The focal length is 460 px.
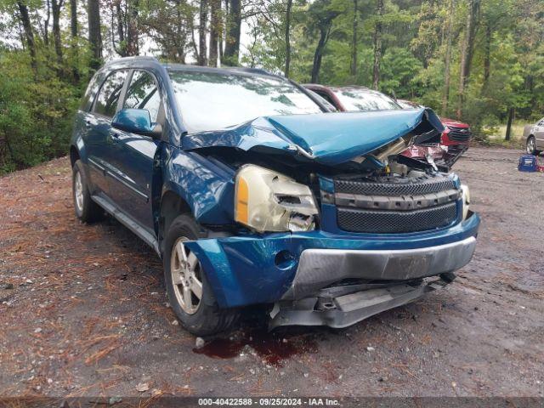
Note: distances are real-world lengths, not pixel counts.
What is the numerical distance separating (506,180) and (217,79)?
8.17m

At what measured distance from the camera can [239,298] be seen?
2574mm

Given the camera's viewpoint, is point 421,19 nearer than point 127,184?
No

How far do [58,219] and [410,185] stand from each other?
4694mm

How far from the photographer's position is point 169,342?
9.81 ft

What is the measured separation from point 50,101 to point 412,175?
14.0 metres

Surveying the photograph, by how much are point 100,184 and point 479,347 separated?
390 centimetres

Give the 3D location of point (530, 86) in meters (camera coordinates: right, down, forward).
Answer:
(19.61, -8.92, 35.00)

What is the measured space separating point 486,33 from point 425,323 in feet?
76.1

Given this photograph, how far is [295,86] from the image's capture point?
4.69m

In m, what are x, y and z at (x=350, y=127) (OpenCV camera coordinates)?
(0.48, -0.47, 2.83)

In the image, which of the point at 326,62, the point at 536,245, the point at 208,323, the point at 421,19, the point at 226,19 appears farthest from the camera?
the point at 326,62

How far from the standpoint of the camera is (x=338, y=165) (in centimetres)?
282

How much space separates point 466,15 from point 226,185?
22172 mm

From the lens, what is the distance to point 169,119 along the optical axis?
3.47m

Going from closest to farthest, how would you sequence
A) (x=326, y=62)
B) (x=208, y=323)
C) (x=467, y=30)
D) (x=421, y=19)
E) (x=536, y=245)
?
(x=208, y=323) → (x=536, y=245) → (x=467, y=30) → (x=421, y=19) → (x=326, y=62)

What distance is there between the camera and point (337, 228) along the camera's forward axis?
2.66m

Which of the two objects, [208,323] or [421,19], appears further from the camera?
[421,19]

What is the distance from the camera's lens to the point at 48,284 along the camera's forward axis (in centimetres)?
387

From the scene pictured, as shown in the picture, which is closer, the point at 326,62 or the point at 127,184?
the point at 127,184

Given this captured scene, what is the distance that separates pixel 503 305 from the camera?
3709 mm

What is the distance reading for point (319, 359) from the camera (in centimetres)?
282

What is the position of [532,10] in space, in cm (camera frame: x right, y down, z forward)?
(1166, -865, 2067)
